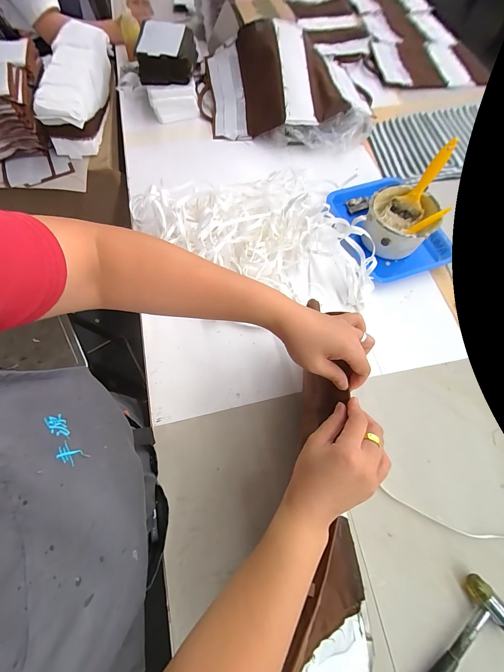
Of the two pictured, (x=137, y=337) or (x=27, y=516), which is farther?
(x=137, y=337)

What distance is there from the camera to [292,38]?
67.3 centimetres

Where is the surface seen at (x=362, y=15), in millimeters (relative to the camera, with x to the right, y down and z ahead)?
(390, -1127, 936)

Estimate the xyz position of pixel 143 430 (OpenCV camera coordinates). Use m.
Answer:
(-0.161, 0.141, 0.395)

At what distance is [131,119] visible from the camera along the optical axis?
2.923ft

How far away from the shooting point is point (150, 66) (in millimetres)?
756

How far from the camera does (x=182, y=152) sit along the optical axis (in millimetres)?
793

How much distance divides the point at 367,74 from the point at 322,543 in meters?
1.259

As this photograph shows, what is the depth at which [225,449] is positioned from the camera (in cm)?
47.6

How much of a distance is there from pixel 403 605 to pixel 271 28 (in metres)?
1.195

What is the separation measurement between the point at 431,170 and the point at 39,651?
799 millimetres

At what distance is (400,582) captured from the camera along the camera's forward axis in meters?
0.414

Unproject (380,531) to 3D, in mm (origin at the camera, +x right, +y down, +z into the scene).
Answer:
(212, 322, 438)

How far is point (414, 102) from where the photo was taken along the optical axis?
0.803m

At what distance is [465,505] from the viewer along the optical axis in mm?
447

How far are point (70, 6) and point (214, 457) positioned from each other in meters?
1.744

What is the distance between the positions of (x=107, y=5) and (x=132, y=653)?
9.736 feet

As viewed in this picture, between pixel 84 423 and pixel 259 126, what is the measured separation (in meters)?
0.865

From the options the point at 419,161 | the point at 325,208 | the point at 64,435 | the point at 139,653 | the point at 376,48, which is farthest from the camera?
the point at 376,48

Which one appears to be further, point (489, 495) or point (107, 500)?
point (489, 495)

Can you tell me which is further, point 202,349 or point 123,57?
point 123,57

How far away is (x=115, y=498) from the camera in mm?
209

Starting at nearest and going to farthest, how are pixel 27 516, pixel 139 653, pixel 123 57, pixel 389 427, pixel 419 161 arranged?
pixel 27 516
pixel 139 653
pixel 389 427
pixel 419 161
pixel 123 57
